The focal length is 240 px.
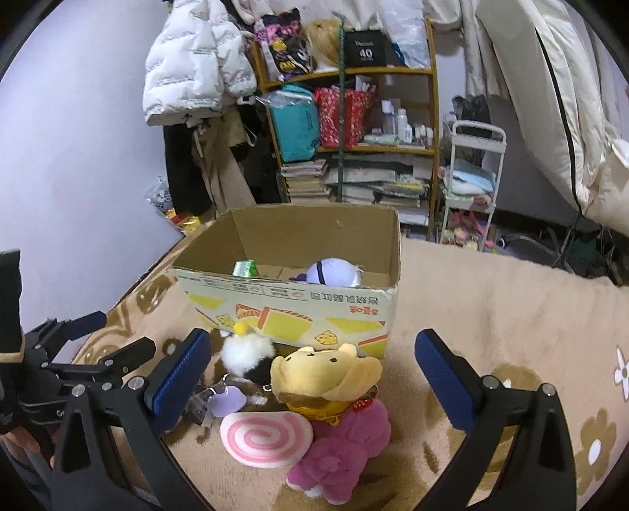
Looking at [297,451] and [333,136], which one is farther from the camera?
[333,136]

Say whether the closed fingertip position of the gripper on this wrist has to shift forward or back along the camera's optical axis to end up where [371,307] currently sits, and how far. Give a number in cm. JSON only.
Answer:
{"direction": "forward", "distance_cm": 6.7}

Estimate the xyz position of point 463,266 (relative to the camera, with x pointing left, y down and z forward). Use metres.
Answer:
(-0.244, 0.009, 0.342)

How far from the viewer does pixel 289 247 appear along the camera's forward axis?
36.1 centimetres

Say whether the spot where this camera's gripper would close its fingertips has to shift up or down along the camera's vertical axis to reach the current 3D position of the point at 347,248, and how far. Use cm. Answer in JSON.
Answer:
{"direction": "up", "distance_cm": 5.4}

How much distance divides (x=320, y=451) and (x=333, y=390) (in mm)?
56

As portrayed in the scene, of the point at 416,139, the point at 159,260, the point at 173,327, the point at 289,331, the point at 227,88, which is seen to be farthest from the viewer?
the point at 159,260

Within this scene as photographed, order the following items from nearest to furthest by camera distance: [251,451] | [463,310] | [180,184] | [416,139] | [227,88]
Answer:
1. [251,451]
2. [463,310]
3. [227,88]
4. [416,139]
5. [180,184]

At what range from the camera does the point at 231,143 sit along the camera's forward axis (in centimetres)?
95.6

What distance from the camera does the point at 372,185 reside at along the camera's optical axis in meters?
0.989

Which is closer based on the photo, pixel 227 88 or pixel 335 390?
pixel 335 390

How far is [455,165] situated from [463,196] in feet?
0.480

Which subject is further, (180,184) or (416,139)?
(180,184)

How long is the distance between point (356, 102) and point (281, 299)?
2.793ft

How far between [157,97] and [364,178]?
0.868 metres

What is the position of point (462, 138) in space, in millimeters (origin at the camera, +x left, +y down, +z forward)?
(-460, -376, 574)

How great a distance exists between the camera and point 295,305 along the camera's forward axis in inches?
8.64

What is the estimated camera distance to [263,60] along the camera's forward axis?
2.361 ft

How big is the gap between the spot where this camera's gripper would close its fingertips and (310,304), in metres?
0.083

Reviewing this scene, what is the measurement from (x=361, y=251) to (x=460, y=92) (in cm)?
104.4

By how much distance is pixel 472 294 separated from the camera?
29.5 cm

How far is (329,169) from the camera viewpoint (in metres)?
1.013

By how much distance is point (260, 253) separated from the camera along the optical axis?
38.4 centimetres

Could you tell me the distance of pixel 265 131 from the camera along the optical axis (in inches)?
41.69

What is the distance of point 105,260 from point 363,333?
4.035 ft

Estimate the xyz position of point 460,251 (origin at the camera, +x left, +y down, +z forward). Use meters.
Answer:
(-0.259, -0.017, 0.373)

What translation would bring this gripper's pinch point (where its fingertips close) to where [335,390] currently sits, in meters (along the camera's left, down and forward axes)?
(-0.017, 0.072, 0.052)
